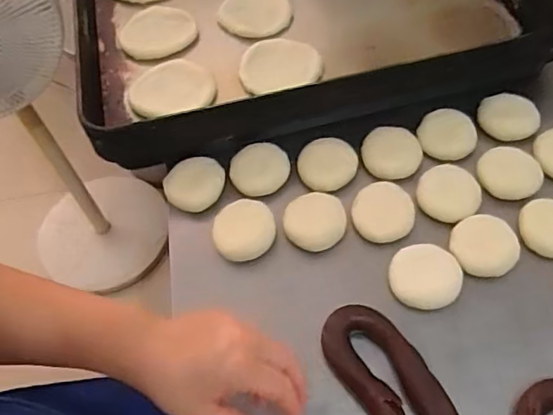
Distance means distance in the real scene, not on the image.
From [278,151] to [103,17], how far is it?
33.8 cm

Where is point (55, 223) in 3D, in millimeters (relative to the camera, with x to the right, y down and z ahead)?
(-632, 43, 1606)

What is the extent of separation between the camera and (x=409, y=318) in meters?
0.551

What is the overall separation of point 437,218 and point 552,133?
0.180 meters

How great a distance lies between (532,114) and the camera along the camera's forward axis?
638 millimetres

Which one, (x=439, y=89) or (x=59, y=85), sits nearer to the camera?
(x=439, y=89)

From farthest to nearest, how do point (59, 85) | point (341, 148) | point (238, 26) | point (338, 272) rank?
point (59, 85)
point (238, 26)
point (341, 148)
point (338, 272)

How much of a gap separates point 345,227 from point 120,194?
1166mm

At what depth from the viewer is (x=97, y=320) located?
16.51 inches

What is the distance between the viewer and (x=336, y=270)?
58.1 cm

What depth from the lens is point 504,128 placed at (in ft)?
2.129

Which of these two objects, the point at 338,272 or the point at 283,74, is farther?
the point at 283,74

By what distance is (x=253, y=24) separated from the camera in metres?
0.709

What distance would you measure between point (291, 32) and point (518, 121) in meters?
0.315

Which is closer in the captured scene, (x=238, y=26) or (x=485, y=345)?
(x=485, y=345)

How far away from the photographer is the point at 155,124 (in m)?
0.597

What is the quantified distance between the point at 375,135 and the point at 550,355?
0.291 metres

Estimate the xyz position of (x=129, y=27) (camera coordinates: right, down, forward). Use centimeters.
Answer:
(-20.3, -25.0, 75.6)

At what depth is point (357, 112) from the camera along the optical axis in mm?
672

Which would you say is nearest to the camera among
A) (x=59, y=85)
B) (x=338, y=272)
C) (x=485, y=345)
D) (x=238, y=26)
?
(x=485, y=345)

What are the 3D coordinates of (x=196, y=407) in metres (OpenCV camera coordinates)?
(-0.059, 0.149, 0.426)

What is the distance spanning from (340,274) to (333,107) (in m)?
0.195

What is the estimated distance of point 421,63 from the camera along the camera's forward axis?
61.2 cm
